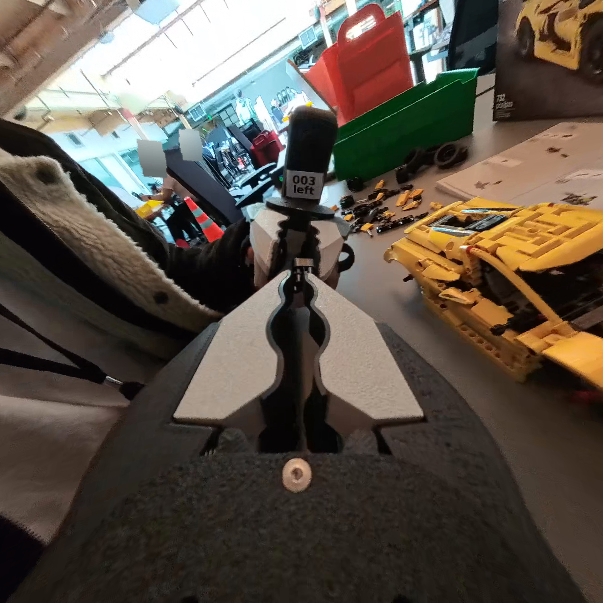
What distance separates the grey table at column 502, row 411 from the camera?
About 16.4 cm.

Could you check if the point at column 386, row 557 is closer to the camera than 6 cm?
Yes.

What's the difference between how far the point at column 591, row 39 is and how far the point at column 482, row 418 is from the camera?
About 16.3 cm.

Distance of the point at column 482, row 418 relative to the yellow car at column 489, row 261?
About 10.5 cm.

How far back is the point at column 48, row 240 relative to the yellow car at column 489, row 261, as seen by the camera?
About 5.2 cm.

